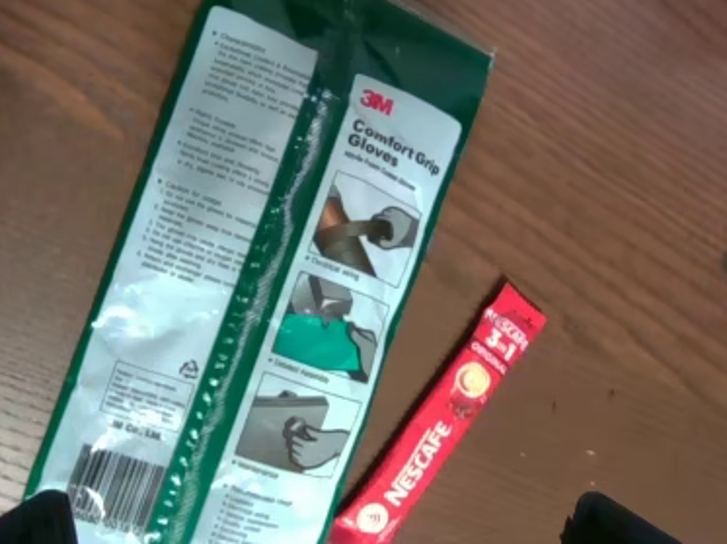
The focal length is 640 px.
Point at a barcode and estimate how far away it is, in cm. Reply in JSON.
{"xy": [117, 480], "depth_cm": 26.8}
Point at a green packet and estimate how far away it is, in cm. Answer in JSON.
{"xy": [324, 96], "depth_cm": 28.2}
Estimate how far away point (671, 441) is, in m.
0.369
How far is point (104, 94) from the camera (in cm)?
27.1
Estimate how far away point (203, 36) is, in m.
0.272
